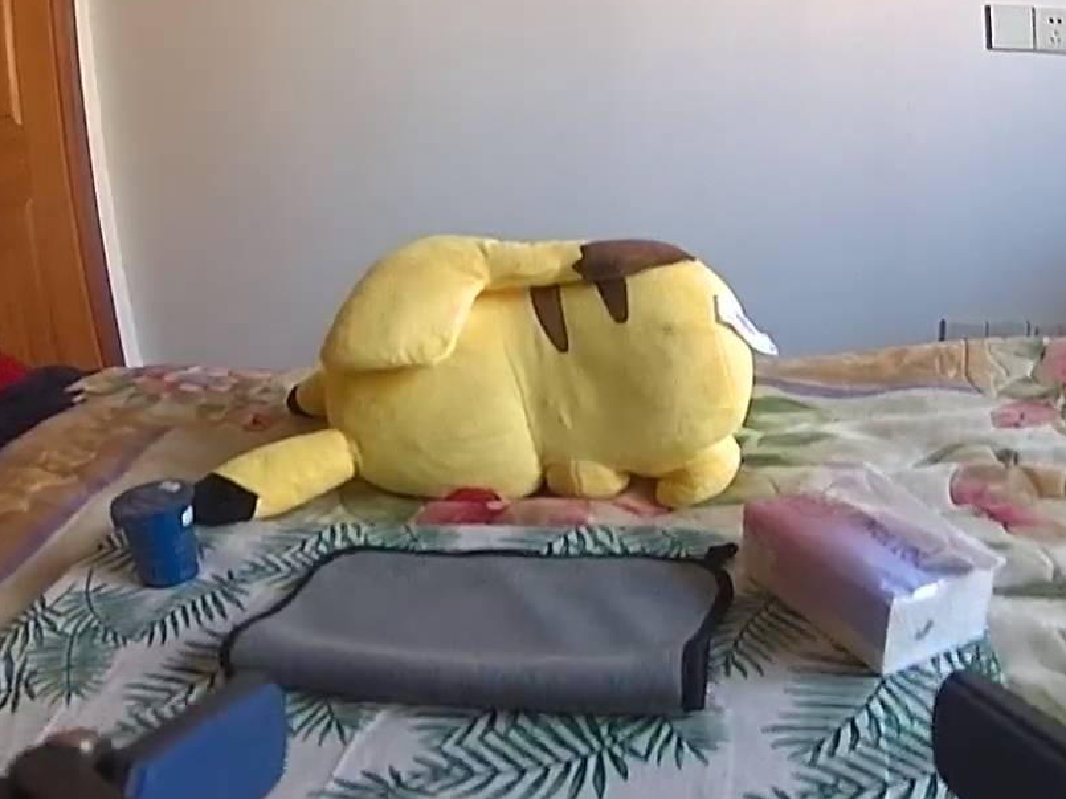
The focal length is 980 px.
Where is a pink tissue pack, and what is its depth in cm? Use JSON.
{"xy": [856, 553], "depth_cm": 56.1}
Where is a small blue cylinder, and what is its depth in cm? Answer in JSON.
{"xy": [156, 522], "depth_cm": 66.1}
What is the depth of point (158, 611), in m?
0.64
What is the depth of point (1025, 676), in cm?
54.7
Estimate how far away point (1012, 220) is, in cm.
166.9
